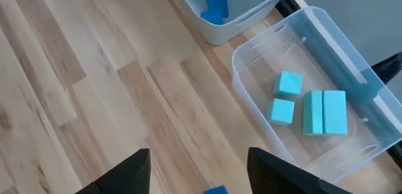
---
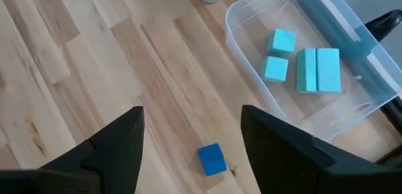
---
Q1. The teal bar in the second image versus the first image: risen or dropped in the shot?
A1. risen

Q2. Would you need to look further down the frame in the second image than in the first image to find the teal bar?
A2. no

